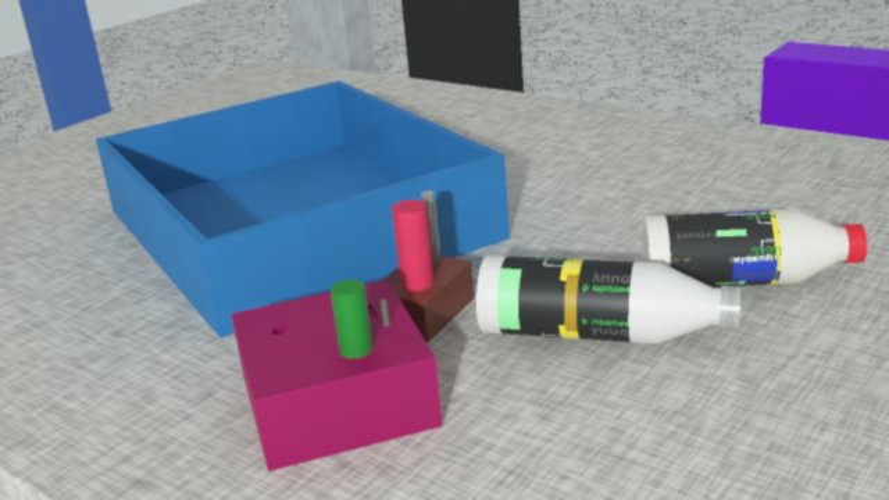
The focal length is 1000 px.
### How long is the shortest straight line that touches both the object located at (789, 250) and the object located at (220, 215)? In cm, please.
13.1

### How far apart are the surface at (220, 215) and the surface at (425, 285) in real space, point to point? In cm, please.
31.9

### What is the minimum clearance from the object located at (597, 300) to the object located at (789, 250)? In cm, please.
2.3

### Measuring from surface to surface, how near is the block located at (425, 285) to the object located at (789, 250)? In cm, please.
13.7

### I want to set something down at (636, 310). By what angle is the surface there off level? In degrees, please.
72

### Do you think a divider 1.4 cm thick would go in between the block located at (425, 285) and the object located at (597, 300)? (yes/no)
yes

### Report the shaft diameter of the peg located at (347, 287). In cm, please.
2.1

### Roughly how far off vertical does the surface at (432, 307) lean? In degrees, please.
1

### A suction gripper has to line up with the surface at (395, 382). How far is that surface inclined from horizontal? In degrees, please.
90

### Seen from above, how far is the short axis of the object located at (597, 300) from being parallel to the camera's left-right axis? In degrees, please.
72

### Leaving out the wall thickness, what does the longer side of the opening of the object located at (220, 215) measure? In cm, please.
31.4

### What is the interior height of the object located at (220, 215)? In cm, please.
7.3

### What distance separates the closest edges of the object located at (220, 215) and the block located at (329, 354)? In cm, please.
6.6

